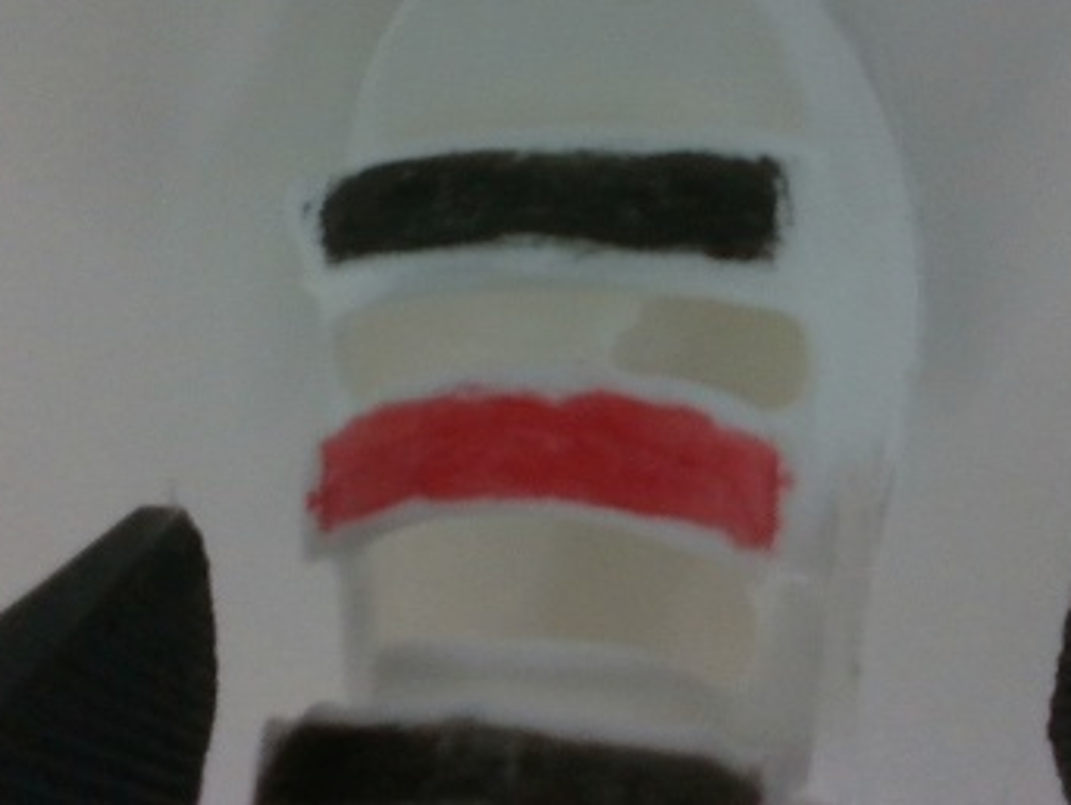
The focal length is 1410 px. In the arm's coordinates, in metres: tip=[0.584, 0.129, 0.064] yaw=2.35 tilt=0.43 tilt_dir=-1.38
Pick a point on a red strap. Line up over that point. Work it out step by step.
Red strap: at (552, 458)
Going straight down, the gripper lands at: (640, 608)
Gap right in the image ≈ -0.009 m
Gap up in the image ≈ 0.012 m
Image right, in the arm's axes = (cos(yaw), sin(yaw)) = (cos(2.35), sin(2.35)) = (-0.703, 0.711)
Image up, in the arm's axes = (-sin(yaw), cos(yaw)) = (-0.711, -0.703)
Move = gap right * image right + gap up * image up = -0.009 * (-0.703, 0.711) + 0.012 * (-0.711, -0.703) = (-0.002, -0.015) m
Goal = tip + move = (0.584, 0.129) + (-0.002, -0.015) = (0.582, 0.114) m
Distance to move = sqrt((-0.002)^2 + (-0.015)^2) = 0.015 m
Lined up before the move (within 0.02 m)? 0.015 < 0.02, so yes
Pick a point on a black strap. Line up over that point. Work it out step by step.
Black strap: at (552, 202)
Going straight down, the gripper lands at: (640, 608)
Gap right in the image ≈ -0.014 m
Gap up in the image ≈ 0.033 m
Image right, in the arm's axes = (cos(yaw), sin(yaw)) = (cos(2.35), sin(2.35)) = (-0.703, 0.711)
Image up, in the arm's axes = (-sin(yaw), cos(yaw)) = (-0.711, -0.703)
Move = gap right * image right + gap up * image up = -0.014 * (-0.703, 0.711) + 0.033 * (-0.711, -0.703) = (-0.014, -0.033) m
Goal = tip + move = (0.584, 0.129) + (-0.014, -0.033) = (0.570, 0.096) m
Distance to move = sqrt((-0.014)^2 + (-0.033)^2) = 0.036 m
Lined up before the move (within 0.02 m)? 0.036 >= 0.02, so no
